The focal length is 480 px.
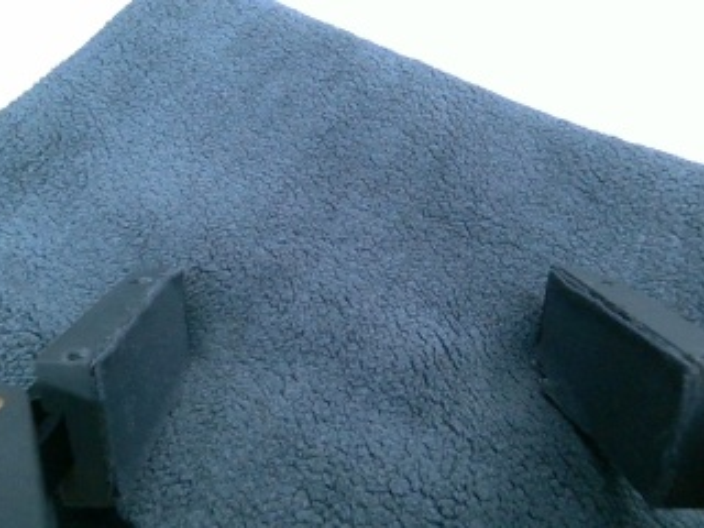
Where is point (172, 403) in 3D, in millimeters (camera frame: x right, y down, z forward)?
(-33, 25, 85)

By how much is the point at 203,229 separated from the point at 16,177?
0.173ft

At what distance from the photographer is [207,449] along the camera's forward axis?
83mm

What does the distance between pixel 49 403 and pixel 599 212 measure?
0.12 metres

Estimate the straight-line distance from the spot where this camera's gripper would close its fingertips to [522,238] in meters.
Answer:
0.04

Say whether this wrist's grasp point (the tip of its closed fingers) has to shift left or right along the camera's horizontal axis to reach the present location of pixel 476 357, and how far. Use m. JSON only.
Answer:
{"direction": "right", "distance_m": 0.022}

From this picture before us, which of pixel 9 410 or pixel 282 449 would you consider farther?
pixel 282 449

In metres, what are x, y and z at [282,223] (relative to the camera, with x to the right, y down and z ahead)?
(-0.016, -0.010, 0.112)

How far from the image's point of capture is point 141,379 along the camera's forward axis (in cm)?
7.4

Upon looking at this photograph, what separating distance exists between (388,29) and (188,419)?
16.1 cm

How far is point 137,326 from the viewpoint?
74mm

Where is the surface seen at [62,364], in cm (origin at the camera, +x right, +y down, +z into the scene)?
(-3.9, 1.3, 6.2)

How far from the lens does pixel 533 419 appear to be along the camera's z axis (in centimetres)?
9.0

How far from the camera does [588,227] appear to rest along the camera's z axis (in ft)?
0.39

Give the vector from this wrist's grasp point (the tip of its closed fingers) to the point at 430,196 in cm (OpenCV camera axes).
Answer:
(1.7, -2.3, 1.0)

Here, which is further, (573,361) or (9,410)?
(573,361)

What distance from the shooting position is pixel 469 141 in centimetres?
13.7

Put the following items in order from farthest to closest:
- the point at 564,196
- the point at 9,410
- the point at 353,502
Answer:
the point at 564,196 > the point at 353,502 > the point at 9,410

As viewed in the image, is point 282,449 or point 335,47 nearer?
point 282,449

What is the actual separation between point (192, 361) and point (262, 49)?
0.11m

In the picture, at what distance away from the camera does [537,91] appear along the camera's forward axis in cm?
17.0

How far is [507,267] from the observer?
10.9cm

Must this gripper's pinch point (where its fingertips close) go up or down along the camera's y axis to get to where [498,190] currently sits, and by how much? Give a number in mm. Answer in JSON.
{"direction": "up", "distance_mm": 25}

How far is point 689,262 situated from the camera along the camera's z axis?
0.359ft

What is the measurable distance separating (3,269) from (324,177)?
0.08 m

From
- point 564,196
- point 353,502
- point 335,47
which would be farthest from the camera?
point 335,47

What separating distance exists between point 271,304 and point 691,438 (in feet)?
0.23
